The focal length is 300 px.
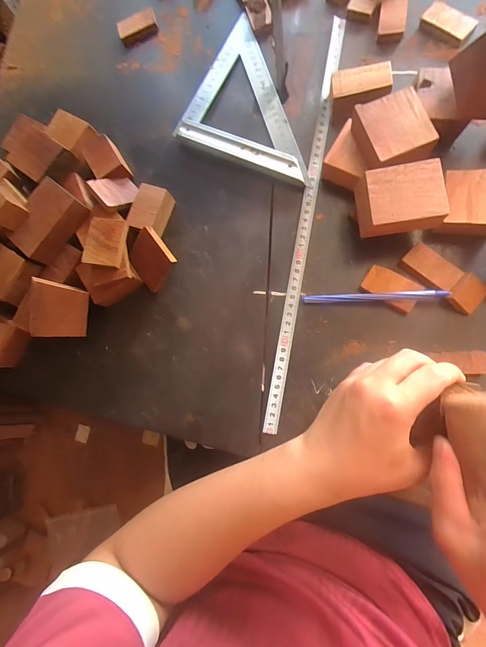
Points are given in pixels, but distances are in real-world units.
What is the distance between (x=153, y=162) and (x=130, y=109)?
89mm

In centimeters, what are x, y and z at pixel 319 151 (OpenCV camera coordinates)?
(8.9, -20.1, 35.1)

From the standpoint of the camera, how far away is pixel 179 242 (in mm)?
368

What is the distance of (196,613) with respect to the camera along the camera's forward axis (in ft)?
0.927

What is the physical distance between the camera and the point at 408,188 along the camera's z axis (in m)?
0.272

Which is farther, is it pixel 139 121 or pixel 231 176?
pixel 139 121

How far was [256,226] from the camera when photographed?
13.95 inches

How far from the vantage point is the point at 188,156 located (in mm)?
382

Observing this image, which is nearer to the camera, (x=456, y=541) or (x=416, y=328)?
(x=456, y=541)

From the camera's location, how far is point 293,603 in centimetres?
30.3

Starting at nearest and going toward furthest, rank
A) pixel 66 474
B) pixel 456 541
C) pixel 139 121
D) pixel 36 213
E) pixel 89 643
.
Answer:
pixel 456 541 < pixel 89 643 < pixel 36 213 < pixel 139 121 < pixel 66 474

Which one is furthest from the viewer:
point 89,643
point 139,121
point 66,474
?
point 66,474

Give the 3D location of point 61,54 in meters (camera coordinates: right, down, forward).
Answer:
(-0.267, -0.396, 0.442)

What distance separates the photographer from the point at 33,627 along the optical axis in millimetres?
228

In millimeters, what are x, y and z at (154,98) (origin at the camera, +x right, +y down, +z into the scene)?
(-119, -303, 404)

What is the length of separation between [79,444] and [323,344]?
1.328m

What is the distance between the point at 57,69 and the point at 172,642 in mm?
696

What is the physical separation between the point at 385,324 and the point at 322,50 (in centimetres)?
33.9

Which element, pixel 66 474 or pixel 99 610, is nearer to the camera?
pixel 99 610

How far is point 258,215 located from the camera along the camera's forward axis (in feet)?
1.167

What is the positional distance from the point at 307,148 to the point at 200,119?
14.2 cm

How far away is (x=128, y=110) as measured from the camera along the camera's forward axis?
40.7cm

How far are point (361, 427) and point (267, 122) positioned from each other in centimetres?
35.3
